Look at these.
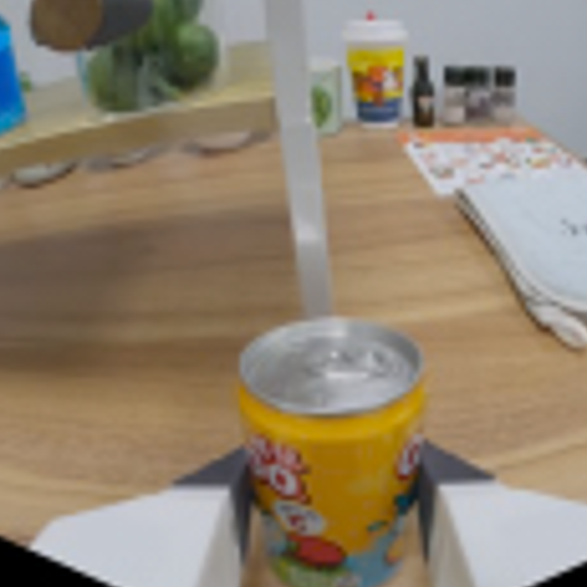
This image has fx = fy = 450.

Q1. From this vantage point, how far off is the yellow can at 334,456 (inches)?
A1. Roughly 3.8 in.

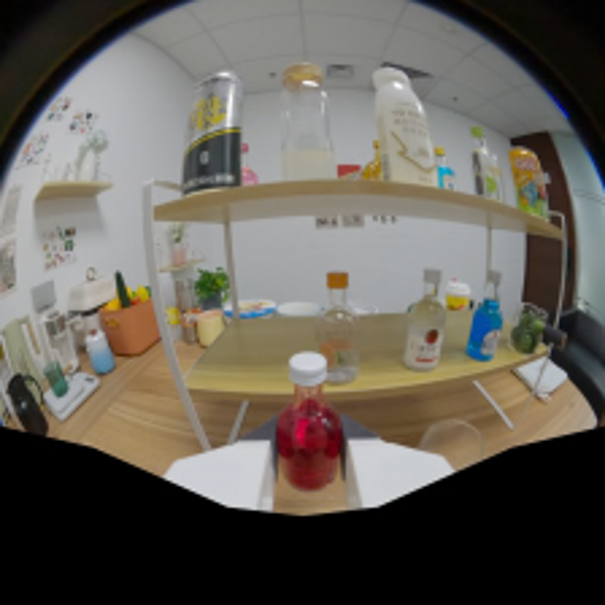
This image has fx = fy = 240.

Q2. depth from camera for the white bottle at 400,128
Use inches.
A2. Roughly 5.6 in.

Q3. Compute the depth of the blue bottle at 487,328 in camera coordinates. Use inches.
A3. Roughly 7.6 in.

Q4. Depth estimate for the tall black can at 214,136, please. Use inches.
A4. Roughly 5.8 in.

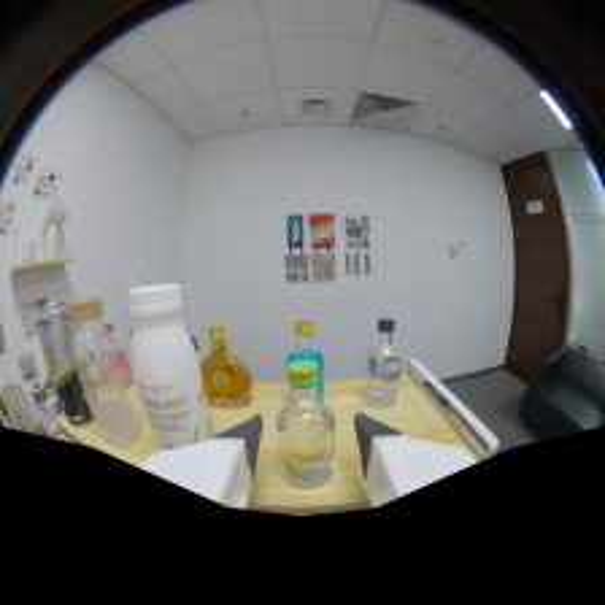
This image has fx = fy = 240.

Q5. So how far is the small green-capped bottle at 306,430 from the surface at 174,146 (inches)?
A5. Roughly 89.6 in.

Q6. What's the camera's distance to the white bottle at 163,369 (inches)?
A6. Roughly 4.8 in.

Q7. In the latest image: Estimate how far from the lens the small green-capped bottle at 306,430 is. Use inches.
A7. Roughly 5.1 in.

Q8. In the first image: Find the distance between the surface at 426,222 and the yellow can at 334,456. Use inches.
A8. Roughly 12.0 in.

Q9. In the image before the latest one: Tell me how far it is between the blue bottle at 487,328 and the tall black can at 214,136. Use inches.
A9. Roughly 12.5 in.

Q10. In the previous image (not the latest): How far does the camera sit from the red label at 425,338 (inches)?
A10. Roughly 7.7 in.

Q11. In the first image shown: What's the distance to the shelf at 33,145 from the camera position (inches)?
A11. Roughly 5.4 in.

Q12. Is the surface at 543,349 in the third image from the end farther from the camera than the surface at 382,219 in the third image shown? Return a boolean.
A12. False

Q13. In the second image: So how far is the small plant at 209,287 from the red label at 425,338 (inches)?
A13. Roughly 52.2 in.

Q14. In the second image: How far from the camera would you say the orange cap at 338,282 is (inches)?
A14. Roughly 7.4 in.

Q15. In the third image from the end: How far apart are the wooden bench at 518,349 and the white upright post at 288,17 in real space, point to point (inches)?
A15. Roughly 8.6 in.

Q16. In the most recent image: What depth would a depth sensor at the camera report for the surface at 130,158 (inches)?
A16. Roughly 38.1 in.

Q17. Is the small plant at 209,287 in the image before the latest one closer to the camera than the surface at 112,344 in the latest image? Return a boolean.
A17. False

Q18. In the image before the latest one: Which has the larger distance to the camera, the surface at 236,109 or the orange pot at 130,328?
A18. The orange pot at 130,328.

